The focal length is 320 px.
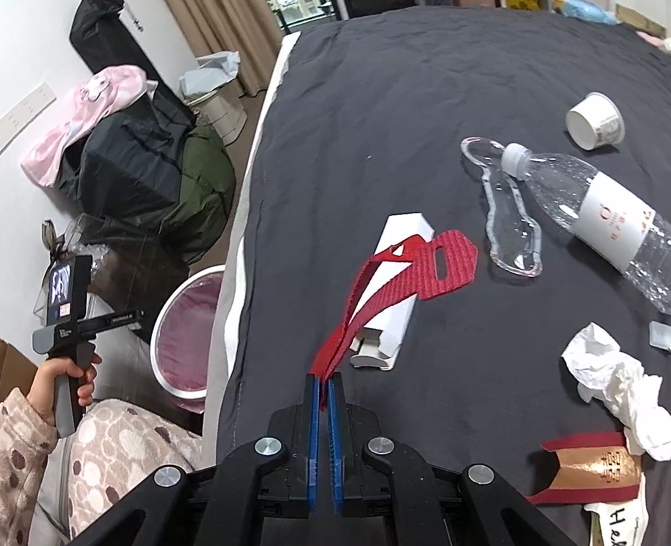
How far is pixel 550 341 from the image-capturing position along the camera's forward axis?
0.601 ft

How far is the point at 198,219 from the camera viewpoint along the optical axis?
3.139 ft

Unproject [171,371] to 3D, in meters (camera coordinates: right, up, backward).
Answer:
(-0.310, -0.180, -0.527)

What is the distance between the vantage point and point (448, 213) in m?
0.264

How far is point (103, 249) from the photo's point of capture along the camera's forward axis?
65.7 centimetres

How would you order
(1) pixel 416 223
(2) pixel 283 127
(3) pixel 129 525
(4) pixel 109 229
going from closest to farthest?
(3) pixel 129 525
(1) pixel 416 223
(2) pixel 283 127
(4) pixel 109 229

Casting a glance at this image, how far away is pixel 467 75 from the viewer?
0.423m

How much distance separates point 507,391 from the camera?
174 millimetres

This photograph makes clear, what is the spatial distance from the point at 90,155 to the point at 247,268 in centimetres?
72.8

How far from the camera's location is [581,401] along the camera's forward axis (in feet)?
0.504

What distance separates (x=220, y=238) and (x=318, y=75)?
2.384 feet

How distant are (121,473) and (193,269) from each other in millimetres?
882

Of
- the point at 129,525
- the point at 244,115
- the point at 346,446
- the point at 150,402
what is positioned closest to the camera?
the point at 129,525

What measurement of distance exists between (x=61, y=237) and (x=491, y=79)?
3.144ft

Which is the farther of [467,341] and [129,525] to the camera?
[467,341]

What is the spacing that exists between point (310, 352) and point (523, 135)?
34.1 cm

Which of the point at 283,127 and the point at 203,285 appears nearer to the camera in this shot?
the point at 283,127

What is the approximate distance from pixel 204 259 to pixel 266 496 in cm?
107.0

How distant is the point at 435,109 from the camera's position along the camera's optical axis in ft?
1.211

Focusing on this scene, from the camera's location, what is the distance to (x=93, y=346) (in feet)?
0.960

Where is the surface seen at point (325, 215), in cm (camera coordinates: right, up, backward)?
(-0.8, 5.2, -28.6)

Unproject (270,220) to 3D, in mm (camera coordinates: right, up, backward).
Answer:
(-57, 47, -280)

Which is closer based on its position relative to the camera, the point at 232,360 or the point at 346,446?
the point at 346,446
